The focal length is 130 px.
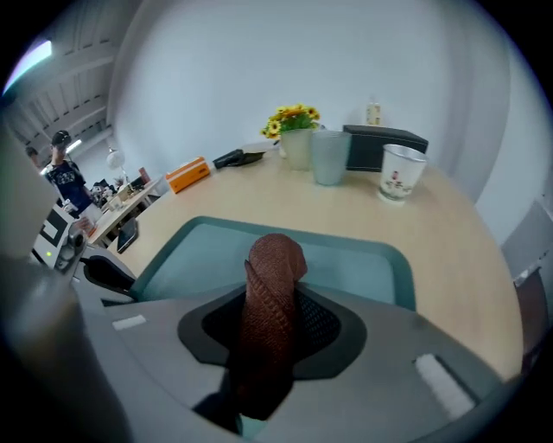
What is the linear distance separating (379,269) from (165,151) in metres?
2.111

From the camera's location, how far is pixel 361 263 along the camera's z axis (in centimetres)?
12.6

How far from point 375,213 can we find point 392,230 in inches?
1.56

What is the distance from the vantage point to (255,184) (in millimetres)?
315

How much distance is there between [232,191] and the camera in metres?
0.313

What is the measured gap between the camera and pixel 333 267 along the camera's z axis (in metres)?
0.132

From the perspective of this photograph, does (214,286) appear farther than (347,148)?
No

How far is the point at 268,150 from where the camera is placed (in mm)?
551

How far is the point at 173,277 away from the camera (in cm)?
15.3

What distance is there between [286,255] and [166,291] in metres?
0.182

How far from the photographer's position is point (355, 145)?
0.248 metres

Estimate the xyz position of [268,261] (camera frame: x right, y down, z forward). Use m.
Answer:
(-0.006, 0.034, 0.098)

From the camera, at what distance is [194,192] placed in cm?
36.5

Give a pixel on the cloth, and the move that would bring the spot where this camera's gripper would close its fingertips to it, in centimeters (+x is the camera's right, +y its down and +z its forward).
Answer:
[274,260], offset (0.6, -2.0, -0.8)

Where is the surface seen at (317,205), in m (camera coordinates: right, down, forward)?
(0.071, -0.022, 0.216)

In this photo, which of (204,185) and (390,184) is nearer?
(390,184)

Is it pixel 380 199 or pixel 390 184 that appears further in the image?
pixel 380 199

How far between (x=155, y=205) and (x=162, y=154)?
5.368 feet
